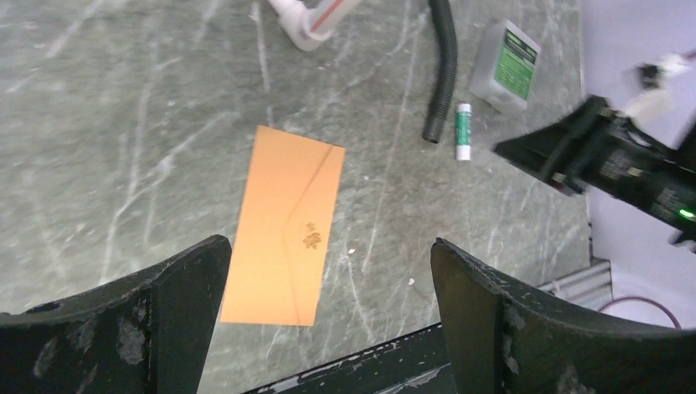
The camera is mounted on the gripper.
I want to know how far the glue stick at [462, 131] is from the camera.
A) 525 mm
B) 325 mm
A
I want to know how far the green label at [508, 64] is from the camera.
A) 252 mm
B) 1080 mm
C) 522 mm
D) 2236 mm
C
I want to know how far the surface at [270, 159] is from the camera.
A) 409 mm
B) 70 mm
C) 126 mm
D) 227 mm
A
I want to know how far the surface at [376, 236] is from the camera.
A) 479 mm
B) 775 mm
A
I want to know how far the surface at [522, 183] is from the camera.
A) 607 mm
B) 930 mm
A
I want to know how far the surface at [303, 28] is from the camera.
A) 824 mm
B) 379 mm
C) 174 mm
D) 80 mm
B
